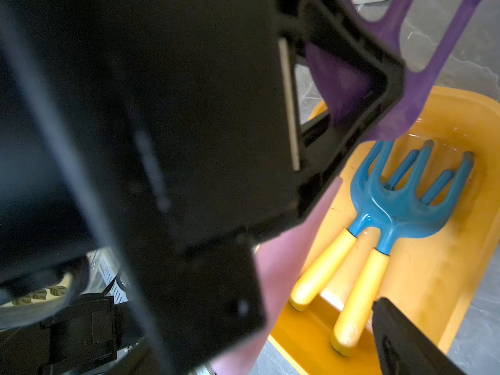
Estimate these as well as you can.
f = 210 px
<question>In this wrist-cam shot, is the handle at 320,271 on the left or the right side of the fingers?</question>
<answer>right</answer>
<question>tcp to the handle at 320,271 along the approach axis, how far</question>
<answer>0.106 m</answer>
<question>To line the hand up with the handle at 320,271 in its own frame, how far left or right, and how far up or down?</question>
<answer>right 0.041 m and down 0.090 m</answer>
